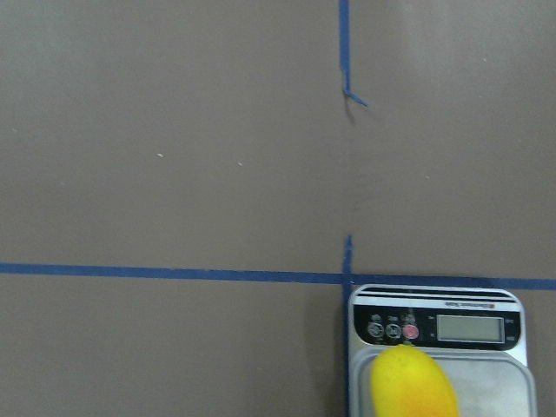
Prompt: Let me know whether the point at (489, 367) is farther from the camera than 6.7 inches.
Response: yes

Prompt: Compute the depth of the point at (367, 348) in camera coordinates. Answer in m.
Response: 0.336 meters

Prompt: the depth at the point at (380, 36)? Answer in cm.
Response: 39.0 centimeters

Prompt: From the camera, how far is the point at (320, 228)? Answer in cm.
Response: 37.6 centimeters

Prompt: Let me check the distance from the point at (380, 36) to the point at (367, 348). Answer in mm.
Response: 289 millimeters

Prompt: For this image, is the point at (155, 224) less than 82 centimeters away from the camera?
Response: yes

